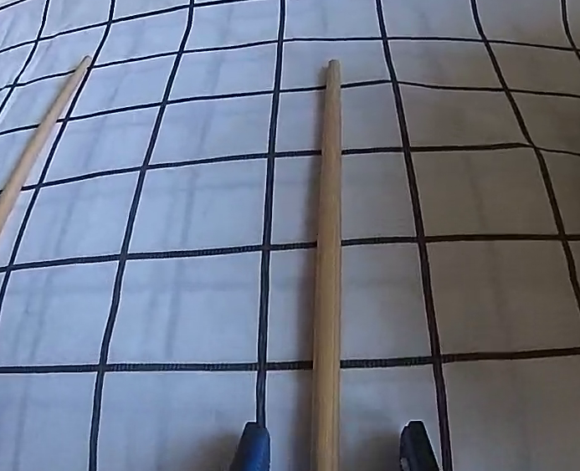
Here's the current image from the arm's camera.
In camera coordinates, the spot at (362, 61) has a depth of 21.2 cm.
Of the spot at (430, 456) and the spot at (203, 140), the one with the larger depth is the spot at (203, 140).
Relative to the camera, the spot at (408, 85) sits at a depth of 19.9 cm.
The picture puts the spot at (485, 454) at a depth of 11.3 cm.
